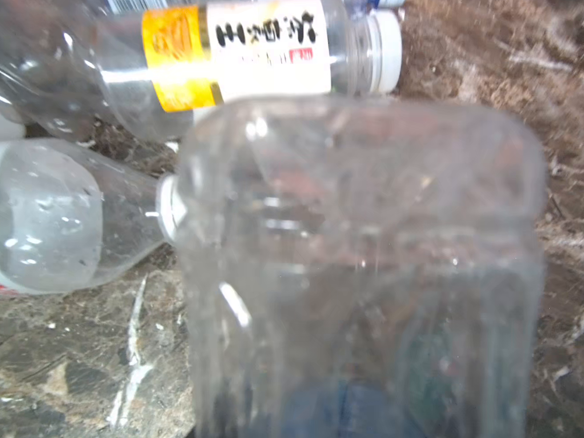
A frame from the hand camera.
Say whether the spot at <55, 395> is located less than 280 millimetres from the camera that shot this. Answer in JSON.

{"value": true}

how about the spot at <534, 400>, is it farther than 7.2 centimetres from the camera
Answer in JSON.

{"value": true}

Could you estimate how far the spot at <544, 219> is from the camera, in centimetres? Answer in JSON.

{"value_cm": 17.1}

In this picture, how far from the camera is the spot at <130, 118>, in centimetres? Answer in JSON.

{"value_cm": 16.2}

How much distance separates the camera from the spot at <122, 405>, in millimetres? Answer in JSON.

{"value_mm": 167}

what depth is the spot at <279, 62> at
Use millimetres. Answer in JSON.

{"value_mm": 148}

